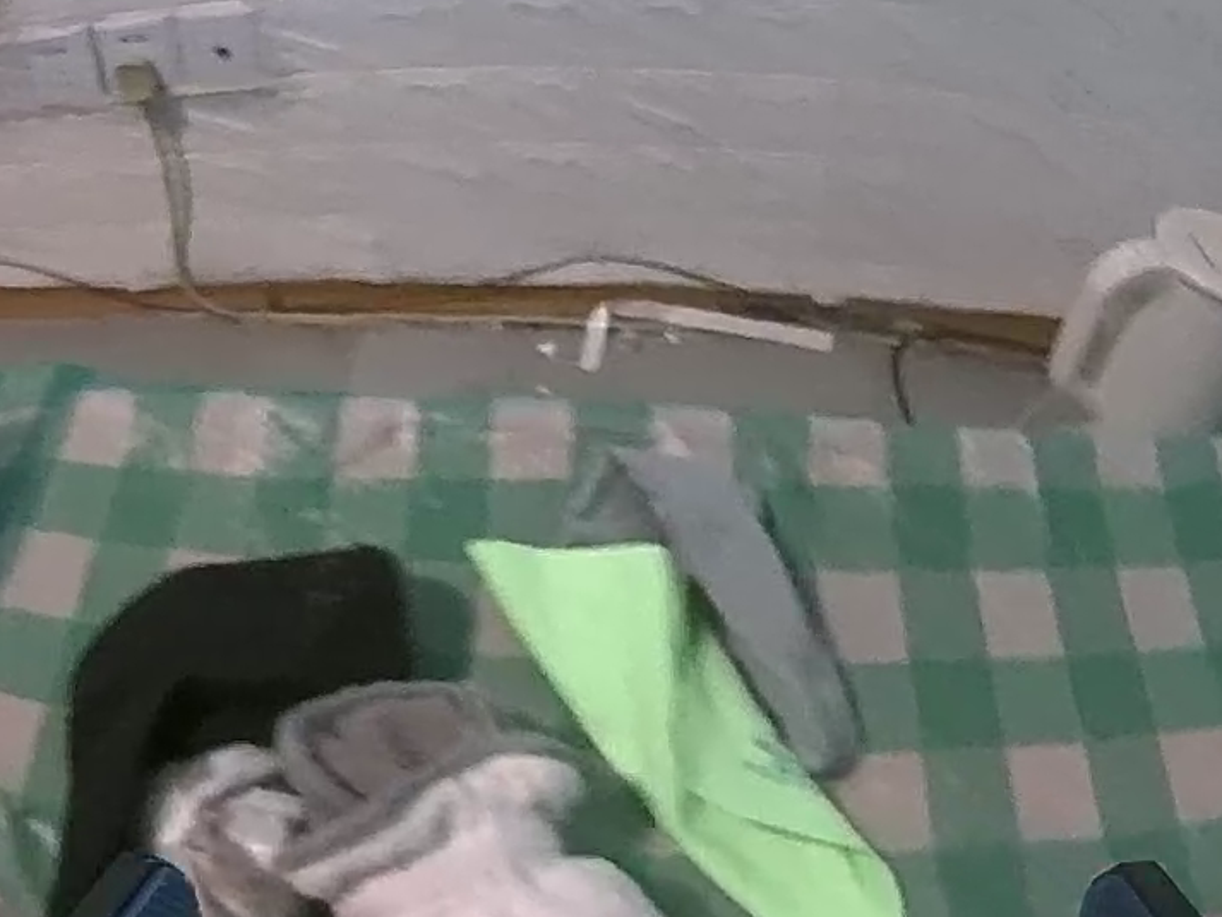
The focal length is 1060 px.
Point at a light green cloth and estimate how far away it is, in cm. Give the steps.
Location: (600, 619)
Endpoints: (646, 803), (767, 719)
Span in pixels = √((767 − 646)² + (803 − 719)²) = 147 px
True span ≈ 4.7 cm
Distance = focal length × true span ÷ span in pixels = 1060 × 4.7 ÷ 147 = 33.9 cm
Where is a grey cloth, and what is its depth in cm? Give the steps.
Location: (686, 504)
Endpoints: (602, 461), (855, 705)
Span in pixels = √((855 − 602)² + (705 − 461)²) = 351 px
True span ≈ 11.9 cm
Distance = focal length × true span ÷ span in pixels = 1060 × 11.9 ÷ 351 = 35.9 cm
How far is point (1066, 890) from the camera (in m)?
0.315
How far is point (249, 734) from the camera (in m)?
0.291
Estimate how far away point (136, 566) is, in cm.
36.2
